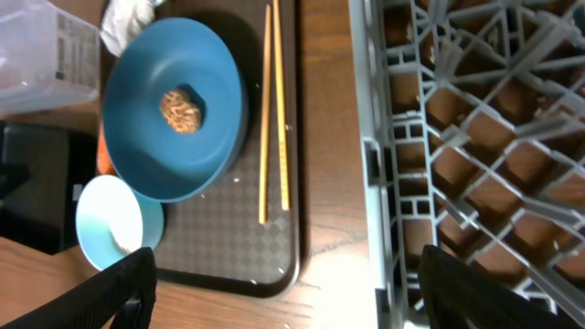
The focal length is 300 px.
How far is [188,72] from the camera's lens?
0.365 metres

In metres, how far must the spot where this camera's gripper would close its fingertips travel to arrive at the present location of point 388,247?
0.126

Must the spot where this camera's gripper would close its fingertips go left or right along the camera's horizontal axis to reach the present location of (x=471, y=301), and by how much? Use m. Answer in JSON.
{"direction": "right", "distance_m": 0.040}

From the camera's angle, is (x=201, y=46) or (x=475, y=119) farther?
(x=201, y=46)

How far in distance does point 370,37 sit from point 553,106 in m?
0.145

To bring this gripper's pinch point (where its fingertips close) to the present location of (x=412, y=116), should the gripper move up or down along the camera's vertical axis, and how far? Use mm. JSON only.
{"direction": "up", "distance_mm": 76}

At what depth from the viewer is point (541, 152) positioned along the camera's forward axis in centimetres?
23.5

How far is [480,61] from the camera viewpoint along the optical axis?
246 mm

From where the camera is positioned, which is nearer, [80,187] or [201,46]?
[201,46]

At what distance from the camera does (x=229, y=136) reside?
1.128 ft

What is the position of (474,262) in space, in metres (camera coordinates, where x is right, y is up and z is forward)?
(0.158, -0.085, 0.252)

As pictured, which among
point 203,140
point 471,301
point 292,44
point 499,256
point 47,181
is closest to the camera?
point 471,301

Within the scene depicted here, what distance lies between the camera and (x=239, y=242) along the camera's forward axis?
34.1 centimetres

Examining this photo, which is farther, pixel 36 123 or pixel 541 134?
pixel 36 123

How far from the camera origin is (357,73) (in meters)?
0.195

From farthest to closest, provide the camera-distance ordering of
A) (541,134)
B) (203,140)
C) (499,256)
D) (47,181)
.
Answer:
(47,181) → (203,140) → (499,256) → (541,134)

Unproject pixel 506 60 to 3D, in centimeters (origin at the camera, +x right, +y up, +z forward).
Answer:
(17.1, 8.0, 23.1)

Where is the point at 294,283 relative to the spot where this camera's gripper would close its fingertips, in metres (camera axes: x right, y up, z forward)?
(0.005, -0.089, 0.209)

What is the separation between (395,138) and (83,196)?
38.4 centimetres

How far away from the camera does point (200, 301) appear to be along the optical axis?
366mm

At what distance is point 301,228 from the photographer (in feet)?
1.038

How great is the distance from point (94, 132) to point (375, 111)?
0.432 m

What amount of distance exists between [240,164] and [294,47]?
0.140 m

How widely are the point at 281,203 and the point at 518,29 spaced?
10.04 inches

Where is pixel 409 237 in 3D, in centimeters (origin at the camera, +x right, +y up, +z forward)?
(11.0, -6.8, 27.1)

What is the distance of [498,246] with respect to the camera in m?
0.245

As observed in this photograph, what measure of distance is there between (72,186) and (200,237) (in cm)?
21.2
